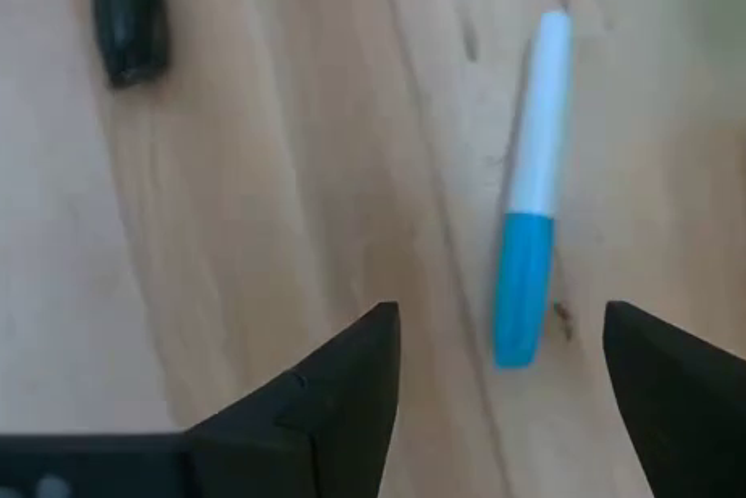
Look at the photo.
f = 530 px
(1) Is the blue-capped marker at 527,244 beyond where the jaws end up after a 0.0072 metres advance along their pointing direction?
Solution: yes
